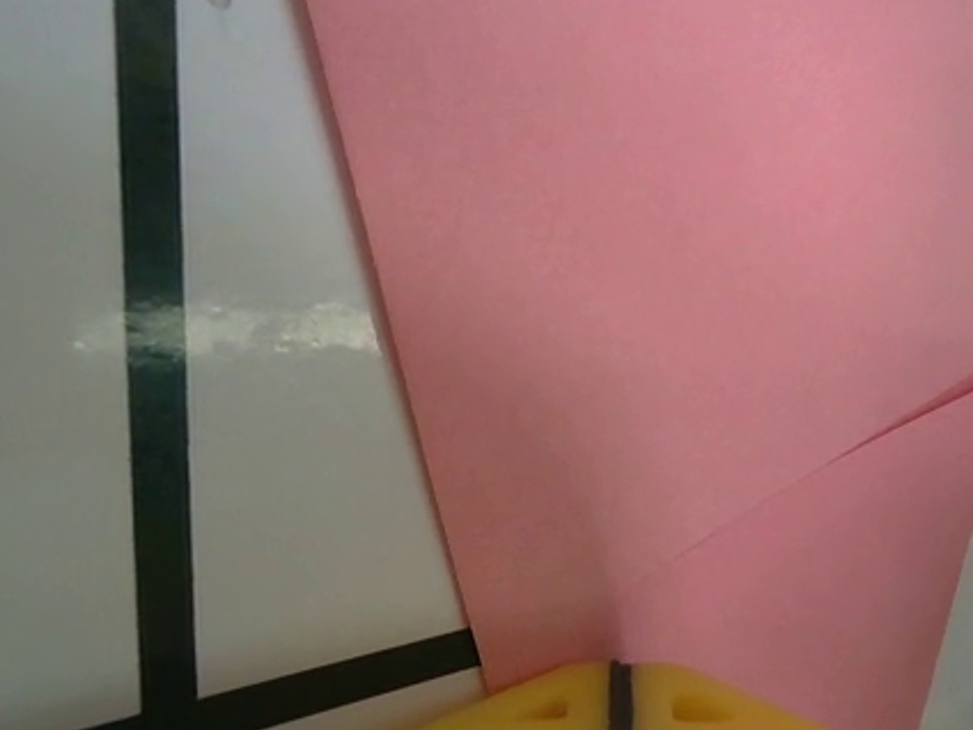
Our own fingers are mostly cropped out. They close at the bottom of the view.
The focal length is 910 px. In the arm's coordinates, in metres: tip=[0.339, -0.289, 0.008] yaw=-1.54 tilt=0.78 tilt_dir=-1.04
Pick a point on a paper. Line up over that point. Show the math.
Paper: pixel (657, 235)
Going straight down, the gripper lands at: (605, 700)
Gap right in the picture ≈ 0.007 m
Gap up in the picture ≈ 0.049 m
Picture right, in the arm's axes = (cos(yaw), sin(yaw)) = (cos(-1.54), sin(-1.54)) = (0.031, -1.000)
Picture up, in the arm's axes = (-sin(yaw), cos(yaw)) = (1.000, 0.031)
Move = gap right × picture right + gap up × picture up = 0.007 × (0.031, -1.000) + 0.049 × (1.000, 0.031) = (0.049, -0.005) m
New position = tip + move = (0.339, -0.289) + (0.049, -0.005) = (0.388, -0.294) m
Length of the move = √(0.049² + (-0.005)²) = 0.049 m
Lined up already (within 0.02 m)? 0.049 ≥ 0.02, so no
